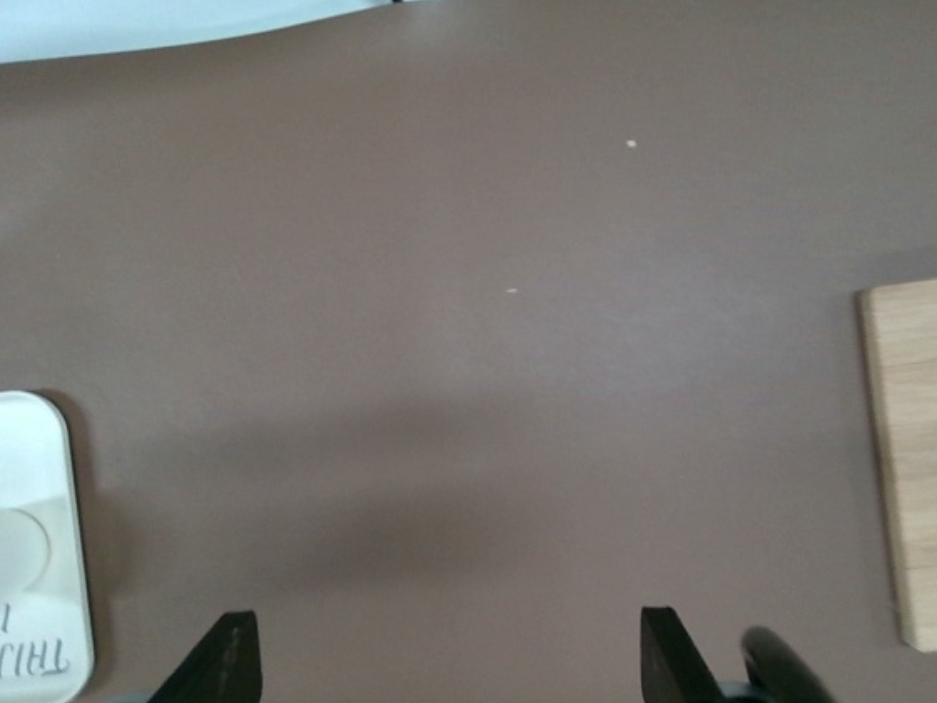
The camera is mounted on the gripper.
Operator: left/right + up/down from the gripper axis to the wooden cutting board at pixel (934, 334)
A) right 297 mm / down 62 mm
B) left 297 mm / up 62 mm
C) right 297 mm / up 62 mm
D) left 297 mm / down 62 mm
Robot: C
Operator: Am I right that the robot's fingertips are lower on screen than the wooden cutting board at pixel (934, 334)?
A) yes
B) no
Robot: A
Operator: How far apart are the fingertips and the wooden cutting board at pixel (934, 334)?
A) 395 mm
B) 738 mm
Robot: A
